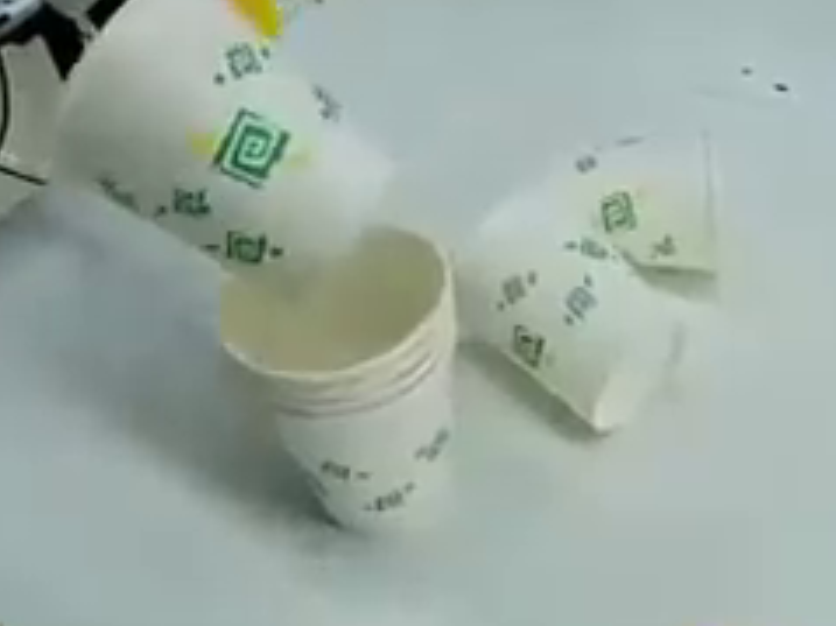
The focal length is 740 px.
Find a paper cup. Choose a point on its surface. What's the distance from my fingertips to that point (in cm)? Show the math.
Where the fingertips would meet: at (395, 581), depth ≈ 12.8 cm
Paper cup: at (547, 292), depth ≈ 27.1 cm
Ahead = object depth − fingertip depth = 27.1 − 12.8 = 14.3 cm
Right of the fingertips ≈ 6.9 cm
Down from the fingertips ≈ -5.1 cm
Straight-line distance = √(ahead² + right² + down²) = √(14.3² + 6.9² + (-5.1)²) = 16.7 cm
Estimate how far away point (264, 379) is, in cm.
20.6
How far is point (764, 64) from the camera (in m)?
0.49
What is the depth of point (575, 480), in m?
0.27
